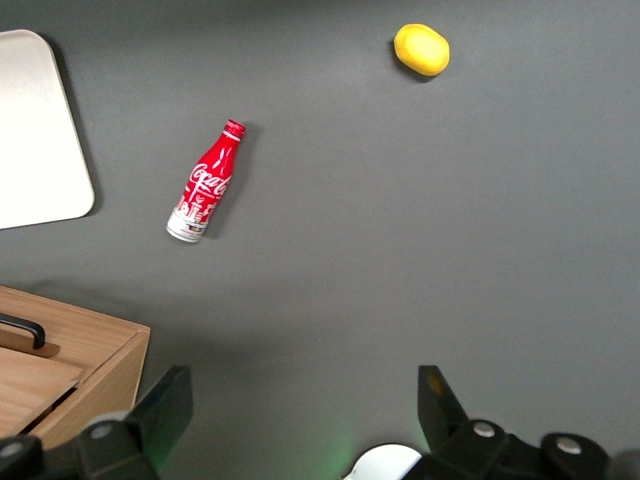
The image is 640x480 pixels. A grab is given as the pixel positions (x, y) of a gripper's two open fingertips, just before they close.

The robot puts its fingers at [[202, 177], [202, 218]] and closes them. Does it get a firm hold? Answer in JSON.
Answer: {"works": false, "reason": "too_narrow"}

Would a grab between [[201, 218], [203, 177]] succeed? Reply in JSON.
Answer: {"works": false, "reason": "too_narrow"}

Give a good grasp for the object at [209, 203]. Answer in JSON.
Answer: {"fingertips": [[188, 169], [231, 193]]}

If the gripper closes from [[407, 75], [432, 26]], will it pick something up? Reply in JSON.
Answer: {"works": true}

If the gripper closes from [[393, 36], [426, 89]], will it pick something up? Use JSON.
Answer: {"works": false, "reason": "slips"}

